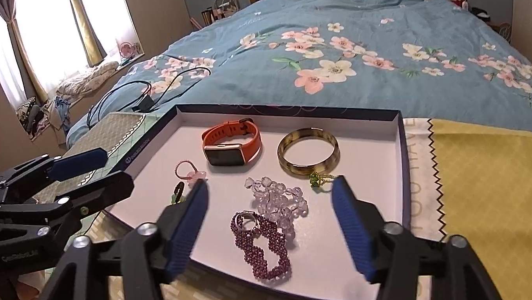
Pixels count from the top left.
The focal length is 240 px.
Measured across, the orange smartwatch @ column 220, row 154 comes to 6 centimeters.
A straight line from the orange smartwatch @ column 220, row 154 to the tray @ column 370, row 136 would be 16 centimeters long.
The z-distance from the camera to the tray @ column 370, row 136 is 24 centimeters.
